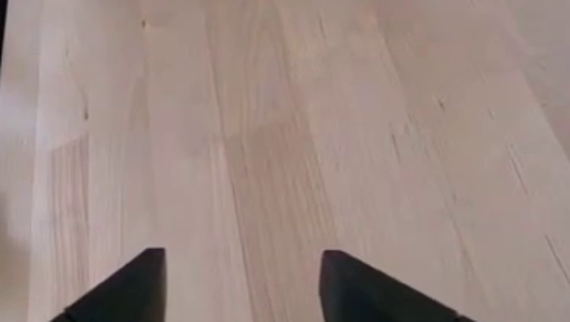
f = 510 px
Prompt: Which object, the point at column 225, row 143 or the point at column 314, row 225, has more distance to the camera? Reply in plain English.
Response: That's the point at column 225, row 143.

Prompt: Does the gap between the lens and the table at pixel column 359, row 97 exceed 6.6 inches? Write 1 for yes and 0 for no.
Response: 1

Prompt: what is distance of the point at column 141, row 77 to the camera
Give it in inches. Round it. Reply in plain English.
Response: I'd estimate 13 inches.

